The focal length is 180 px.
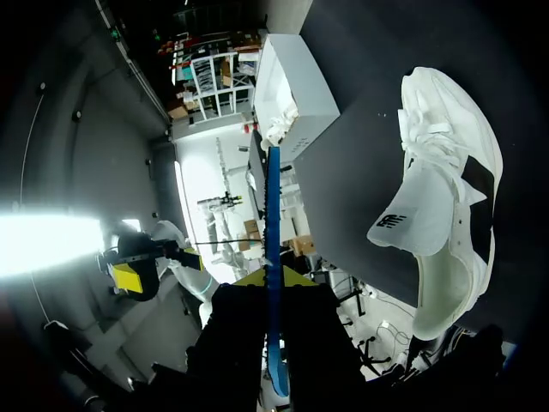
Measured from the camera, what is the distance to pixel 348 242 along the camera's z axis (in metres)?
0.449

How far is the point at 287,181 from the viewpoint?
9.776ft

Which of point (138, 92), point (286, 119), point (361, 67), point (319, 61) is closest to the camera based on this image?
point (361, 67)

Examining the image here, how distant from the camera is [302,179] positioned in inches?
26.61

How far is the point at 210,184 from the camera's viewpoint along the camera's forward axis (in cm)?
450.8

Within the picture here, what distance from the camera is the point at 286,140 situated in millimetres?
456

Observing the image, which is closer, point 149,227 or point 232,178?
point 149,227

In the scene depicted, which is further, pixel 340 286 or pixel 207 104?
pixel 207 104

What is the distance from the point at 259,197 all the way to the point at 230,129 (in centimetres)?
338.0

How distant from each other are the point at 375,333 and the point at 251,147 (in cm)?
256.1

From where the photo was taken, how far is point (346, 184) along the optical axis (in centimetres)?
40.2

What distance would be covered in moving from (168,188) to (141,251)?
4688 millimetres

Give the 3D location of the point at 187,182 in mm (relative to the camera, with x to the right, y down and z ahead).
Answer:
(-2348, -531, 4413)

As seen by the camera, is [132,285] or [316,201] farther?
[316,201]

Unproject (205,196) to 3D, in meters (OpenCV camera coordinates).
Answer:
(-1.829, -0.140, 4.484)

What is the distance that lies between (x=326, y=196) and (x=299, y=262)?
6.657ft

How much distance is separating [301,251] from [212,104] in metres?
4.225

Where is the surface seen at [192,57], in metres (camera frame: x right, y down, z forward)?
(-1.451, -2.534, 2.152)

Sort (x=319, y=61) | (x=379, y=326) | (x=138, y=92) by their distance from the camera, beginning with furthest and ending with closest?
1. (x=138, y=92)
2. (x=379, y=326)
3. (x=319, y=61)

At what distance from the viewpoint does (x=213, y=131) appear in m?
4.567

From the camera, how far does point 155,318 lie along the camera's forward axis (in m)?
2.234

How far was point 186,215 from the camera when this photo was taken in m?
4.268

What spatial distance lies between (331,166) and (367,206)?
15.2 cm
